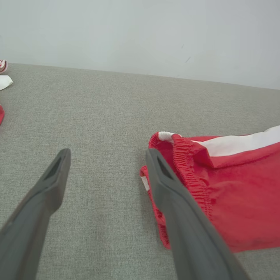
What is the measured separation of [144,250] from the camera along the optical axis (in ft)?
0.600

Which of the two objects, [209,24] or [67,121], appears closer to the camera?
[67,121]

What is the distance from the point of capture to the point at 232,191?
228mm

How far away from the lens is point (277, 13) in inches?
22.93

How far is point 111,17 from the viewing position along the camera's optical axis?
488mm

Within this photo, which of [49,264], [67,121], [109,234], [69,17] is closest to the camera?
[49,264]

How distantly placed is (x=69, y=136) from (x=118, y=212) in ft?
0.376

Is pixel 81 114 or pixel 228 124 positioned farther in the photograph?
pixel 228 124

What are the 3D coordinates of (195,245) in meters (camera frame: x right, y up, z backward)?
(0.017, -0.032, -0.062)

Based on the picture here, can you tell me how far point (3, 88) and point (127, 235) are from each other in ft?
0.958

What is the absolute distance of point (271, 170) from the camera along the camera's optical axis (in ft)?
0.914

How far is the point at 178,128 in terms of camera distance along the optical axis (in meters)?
0.305

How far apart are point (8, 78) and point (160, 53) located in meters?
0.441

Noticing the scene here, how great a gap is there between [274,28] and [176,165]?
0.656 metres

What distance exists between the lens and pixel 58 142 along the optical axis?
0.750 feet

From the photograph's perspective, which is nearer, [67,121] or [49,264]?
[49,264]

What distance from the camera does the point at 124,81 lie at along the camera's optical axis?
0.391 meters

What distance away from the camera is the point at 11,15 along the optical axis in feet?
1.391

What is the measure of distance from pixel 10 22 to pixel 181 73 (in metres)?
0.524

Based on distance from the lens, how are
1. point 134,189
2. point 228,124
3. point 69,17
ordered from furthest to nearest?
point 69,17 > point 228,124 > point 134,189

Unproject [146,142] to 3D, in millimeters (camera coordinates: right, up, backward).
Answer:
(9, -3, -265)

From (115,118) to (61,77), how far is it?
0.522ft

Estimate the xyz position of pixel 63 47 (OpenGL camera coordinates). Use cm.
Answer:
(-21.6, 26.4, -50.9)
